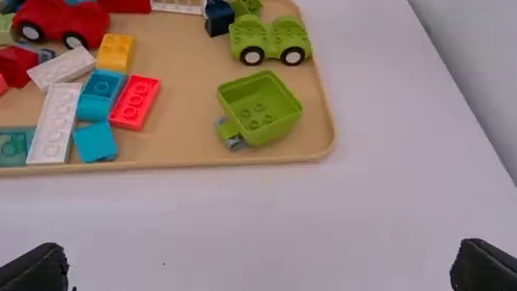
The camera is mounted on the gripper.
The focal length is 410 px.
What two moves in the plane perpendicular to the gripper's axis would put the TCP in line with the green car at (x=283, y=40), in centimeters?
2.4 to the right; 5.6 down

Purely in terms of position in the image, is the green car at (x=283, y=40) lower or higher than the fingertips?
higher

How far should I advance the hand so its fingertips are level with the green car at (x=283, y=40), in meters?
0.397

